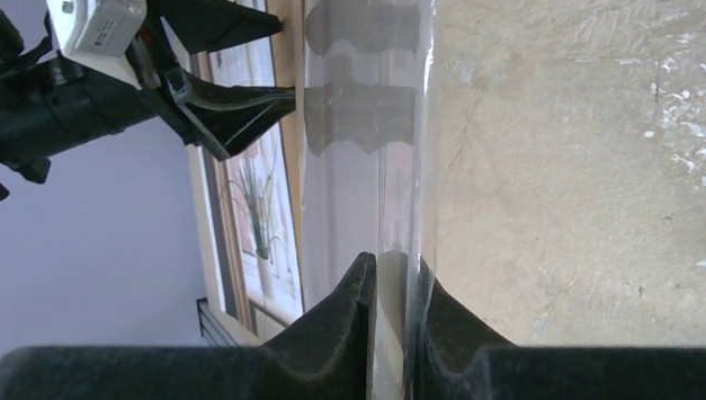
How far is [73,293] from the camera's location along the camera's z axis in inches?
30.29

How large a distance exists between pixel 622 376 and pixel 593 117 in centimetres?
17.8

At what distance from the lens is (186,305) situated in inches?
34.15

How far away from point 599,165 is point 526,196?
4.0 centimetres

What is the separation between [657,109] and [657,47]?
0.021m

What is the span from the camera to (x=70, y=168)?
2.418 ft

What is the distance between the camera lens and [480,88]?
237 mm

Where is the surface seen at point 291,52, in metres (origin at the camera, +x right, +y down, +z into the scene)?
(-0.049, -0.119, 0.403)

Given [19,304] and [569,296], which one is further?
[19,304]

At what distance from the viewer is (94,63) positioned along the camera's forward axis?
10.77 inches

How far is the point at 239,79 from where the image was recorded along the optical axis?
519 millimetres

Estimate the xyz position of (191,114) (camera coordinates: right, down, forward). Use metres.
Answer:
(-0.098, -0.052, 0.310)

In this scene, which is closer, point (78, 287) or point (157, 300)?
point (78, 287)

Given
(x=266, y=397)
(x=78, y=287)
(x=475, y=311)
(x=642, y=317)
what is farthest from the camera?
(x=78, y=287)

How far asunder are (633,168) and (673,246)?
32 mm

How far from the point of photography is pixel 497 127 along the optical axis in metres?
0.230

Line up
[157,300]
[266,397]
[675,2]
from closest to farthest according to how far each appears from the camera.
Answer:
1. [266,397]
2. [675,2]
3. [157,300]

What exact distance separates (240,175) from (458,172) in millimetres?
357

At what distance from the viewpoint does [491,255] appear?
24.6 centimetres

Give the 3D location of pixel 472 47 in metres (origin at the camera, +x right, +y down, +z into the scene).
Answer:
(0.059, -0.074, 0.237)

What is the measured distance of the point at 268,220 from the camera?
1.674 ft

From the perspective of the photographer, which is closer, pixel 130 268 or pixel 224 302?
pixel 224 302

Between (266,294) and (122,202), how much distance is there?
35.9 centimetres
